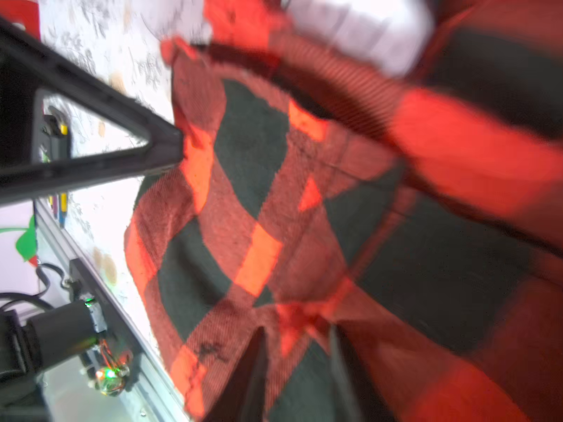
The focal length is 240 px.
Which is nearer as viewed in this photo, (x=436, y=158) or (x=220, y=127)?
(x=436, y=158)

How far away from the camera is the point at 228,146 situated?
4.12 inches

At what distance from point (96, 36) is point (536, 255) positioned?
0.392 m

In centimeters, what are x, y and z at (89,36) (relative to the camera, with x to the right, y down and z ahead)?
(-21.6, -18.5, 28.1)

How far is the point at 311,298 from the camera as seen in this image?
0.098 m

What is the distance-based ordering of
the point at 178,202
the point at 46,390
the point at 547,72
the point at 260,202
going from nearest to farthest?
the point at 547,72 → the point at 260,202 → the point at 178,202 → the point at 46,390

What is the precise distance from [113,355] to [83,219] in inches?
7.04

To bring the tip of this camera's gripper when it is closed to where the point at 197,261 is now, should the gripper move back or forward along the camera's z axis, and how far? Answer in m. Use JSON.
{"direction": "forward", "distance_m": 0.041}

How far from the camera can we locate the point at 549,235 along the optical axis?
0.186 feet

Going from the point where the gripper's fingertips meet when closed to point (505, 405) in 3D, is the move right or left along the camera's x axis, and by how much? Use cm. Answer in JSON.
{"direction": "right", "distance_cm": 6.0}

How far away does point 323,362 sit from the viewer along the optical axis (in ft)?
0.320

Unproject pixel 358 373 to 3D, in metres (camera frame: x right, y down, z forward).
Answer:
(0.022, 0.044, 0.067)

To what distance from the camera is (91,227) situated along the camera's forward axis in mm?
346

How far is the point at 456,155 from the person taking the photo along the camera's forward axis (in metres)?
0.061

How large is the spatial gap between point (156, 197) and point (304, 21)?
0.119 m

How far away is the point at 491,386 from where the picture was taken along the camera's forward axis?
0.068 m

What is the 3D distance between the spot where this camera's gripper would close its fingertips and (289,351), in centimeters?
1.5

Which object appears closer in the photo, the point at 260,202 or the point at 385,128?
the point at 385,128

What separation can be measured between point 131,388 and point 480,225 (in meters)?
0.406

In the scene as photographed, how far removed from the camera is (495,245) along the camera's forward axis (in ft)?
0.206

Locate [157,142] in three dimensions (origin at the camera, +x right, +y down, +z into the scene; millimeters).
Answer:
(-54, -28, 108)

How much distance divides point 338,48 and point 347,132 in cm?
2.7

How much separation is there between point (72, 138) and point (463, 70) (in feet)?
1.457

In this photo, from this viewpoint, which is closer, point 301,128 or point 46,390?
point 301,128

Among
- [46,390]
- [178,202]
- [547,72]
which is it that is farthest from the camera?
[46,390]

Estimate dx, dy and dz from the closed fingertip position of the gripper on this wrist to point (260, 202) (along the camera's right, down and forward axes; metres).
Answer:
(-0.015, -0.052, 0.006)

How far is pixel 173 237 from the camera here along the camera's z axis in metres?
0.144
